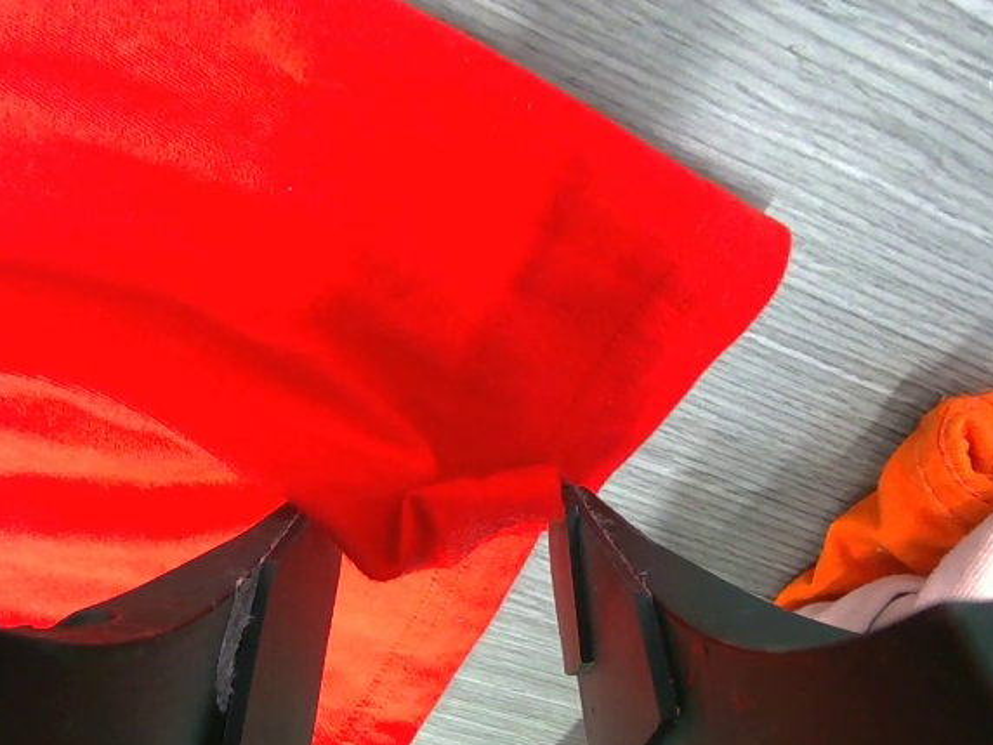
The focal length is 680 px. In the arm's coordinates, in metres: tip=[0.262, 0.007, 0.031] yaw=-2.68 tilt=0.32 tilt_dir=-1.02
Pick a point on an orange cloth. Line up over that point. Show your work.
Orange cloth: pixel (950, 476)
Spot straight below the gripper: (449, 486)
Gap right in the picture ~ 0.104 m
Gap up in the picture ~ 0.011 m
Picture right, in the arm's axes = (cos(yaw), sin(yaw)) = (cos(-2.68), sin(-2.68)) = (-0.895, -0.445)
Picture up, in the arm's axes = (-sin(yaw), cos(yaw)) = (0.445, -0.895)
Move = gap right * picture right + gap up * picture up = 0.104 * (-0.895, -0.445) + 0.011 * (0.445, -0.895) = (-0.088, -0.056) m
Target = tip + move = (0.262, 0.007) + (-0.088, -0.056) = (0.174, -0.049) m
Length of the move = sqrt((-0.088)**2 + (-0.056)**2) = 0.104 m
Lined up before moving (within 0.02 m)? 0.104 >= 0.02, so no
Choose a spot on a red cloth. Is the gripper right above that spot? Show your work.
Red cloth: pixel (243, 256)
Spot straight below the gripper: (449, 486)
Gap right in the picture ~ -0.042 m
Gap up in the picture ~ 0.049 m
Picture right, in the arm's axes = (cos(yaw), sin(yaw)) = (cos(-2.68), sin(-2.68)) = (-0.895, -0.445)
Picture up, in the arm's axes = (-sin(yaw), cos(yaw)) = (0.445, -0.895)
Move = gap right * picture right + gap up * picture up = -0.042 * (-0.895, -0.445) + 0.049 * (0.445, -0.895) = (0.059, -0.025) m
Target = tip + move = (0.262, 0.007) + (0.059, -0.025) = (0.321, -0.018) m
Length of the move = sqrt(0.059**2 + (-0.025)**2) = 0.064 m
Lined up (within 0.02 m)? 0.064 >= 0.02, so no
